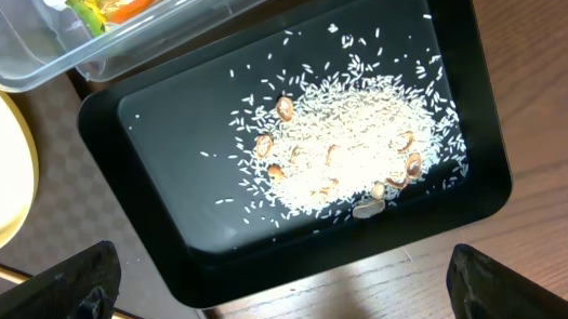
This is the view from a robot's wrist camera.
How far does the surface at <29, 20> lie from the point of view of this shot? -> about 9.1 inches
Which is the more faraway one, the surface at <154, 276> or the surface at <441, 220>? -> the surface at <154, 276>
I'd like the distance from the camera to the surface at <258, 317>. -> about 13.4 inches
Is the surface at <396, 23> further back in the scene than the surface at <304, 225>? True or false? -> false
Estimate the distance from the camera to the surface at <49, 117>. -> about 10.8 inches
